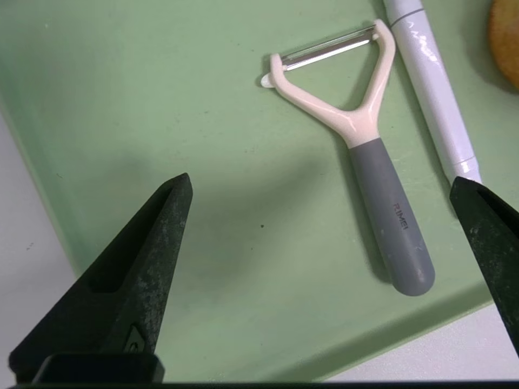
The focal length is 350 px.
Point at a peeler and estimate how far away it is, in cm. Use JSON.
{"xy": [352, 123], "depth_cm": 17.7}
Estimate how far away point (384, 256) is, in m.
0.182
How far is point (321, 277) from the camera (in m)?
0.191
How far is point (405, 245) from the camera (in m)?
0.175
